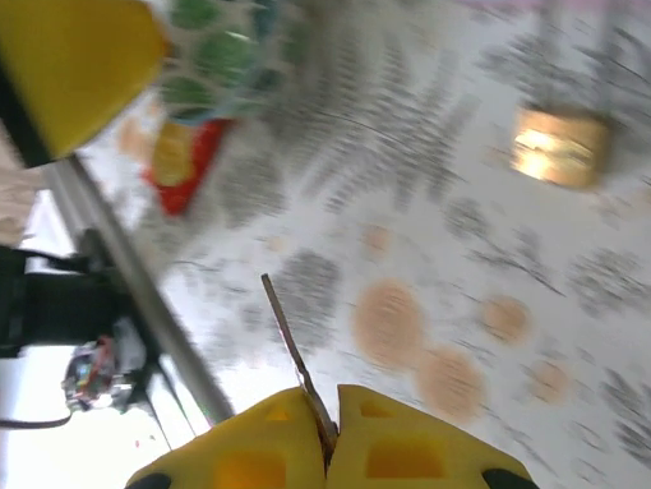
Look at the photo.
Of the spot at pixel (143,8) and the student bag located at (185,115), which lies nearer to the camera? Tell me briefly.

I can't tell, because I don't see any student bag.

